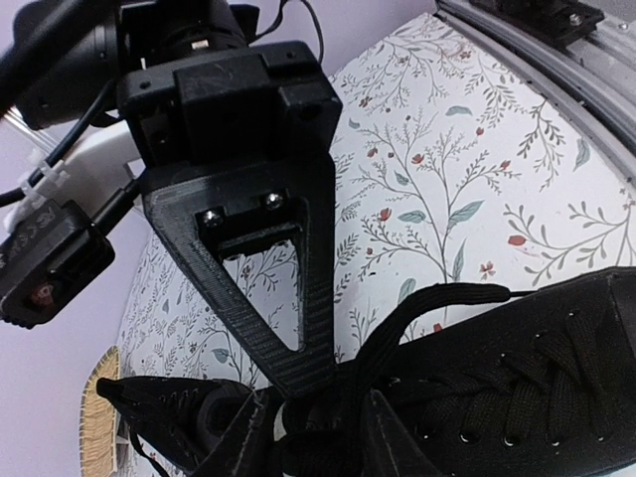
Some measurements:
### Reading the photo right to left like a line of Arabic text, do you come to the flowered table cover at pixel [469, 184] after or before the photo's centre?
before

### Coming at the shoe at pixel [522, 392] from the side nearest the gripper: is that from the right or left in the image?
left

